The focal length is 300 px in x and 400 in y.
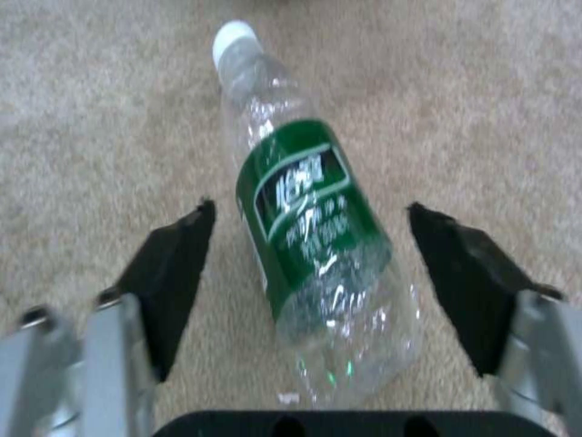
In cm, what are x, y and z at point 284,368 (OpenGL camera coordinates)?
(-0.4, -5.3, -14.1)

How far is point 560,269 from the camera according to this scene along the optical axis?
182 millimetres

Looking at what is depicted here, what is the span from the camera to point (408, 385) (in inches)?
5.66

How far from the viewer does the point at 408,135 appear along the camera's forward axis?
0.21 m

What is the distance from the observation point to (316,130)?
12.4cm

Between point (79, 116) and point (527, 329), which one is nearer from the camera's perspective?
point (527, 329)

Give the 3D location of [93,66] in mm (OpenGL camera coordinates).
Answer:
(-140, 81, -206)

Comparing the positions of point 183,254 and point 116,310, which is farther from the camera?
point 183,254

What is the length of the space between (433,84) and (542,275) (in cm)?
13.1

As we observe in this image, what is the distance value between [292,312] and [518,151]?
214mm

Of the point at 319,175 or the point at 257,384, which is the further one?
the point at 257,384

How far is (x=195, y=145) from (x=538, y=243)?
8.80 inches

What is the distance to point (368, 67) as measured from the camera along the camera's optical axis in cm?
24.1

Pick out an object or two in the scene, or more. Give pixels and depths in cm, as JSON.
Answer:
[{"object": "bottle", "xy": [303, 225], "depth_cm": 10.6}]

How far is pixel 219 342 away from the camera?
14.2cm

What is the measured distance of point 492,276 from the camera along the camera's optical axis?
0.260 feet

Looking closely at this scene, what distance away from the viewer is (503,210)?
19.6cm

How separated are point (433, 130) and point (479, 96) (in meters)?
0.06
